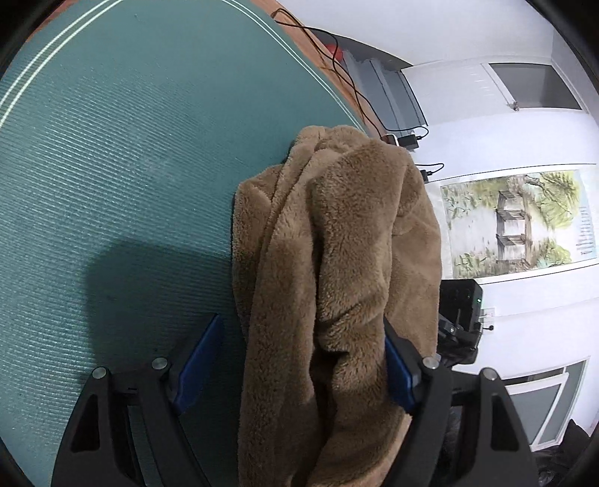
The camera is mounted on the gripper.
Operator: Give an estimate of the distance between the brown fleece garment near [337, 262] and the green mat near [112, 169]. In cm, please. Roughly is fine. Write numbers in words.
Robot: Eleven centimetres
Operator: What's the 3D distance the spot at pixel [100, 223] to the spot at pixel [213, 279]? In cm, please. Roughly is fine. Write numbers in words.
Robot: Seven centimetres
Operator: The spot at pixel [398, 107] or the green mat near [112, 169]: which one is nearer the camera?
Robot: The green mat near [112, 169]
